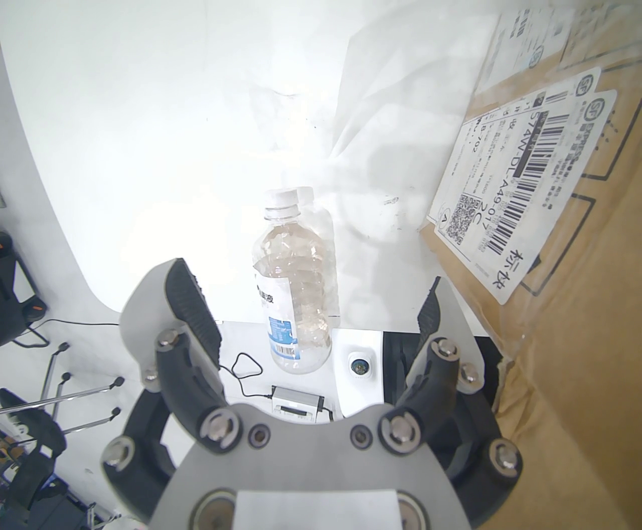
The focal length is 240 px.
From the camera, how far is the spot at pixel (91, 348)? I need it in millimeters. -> 1423 millimeters
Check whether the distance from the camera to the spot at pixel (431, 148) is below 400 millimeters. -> yes
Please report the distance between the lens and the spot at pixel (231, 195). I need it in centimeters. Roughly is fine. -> 25 centimeters
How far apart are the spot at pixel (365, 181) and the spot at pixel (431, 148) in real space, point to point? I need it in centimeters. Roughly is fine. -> 6 centimeters
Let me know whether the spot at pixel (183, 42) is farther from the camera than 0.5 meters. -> no
